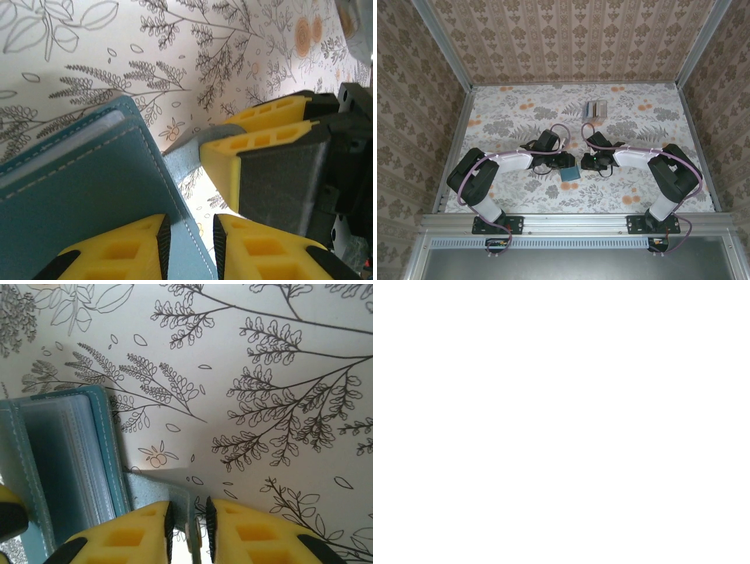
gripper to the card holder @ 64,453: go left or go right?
That's left.
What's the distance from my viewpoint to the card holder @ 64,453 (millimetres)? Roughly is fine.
Depth: 90 mm.
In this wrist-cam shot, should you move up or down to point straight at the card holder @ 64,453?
Go up to aim at the card holder @ 64,453.
